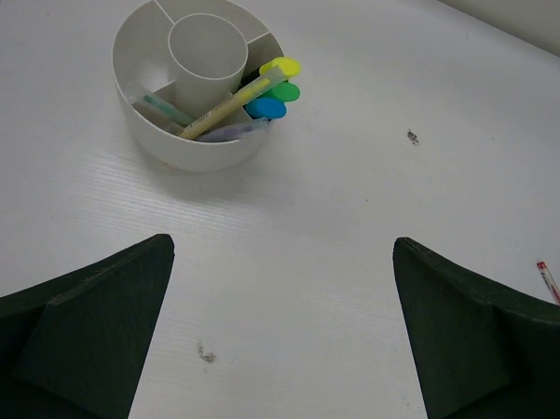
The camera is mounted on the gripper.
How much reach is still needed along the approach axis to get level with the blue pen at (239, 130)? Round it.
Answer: 15 cm more.
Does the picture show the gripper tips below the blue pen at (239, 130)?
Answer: Yes.
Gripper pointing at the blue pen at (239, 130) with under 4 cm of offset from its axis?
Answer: no
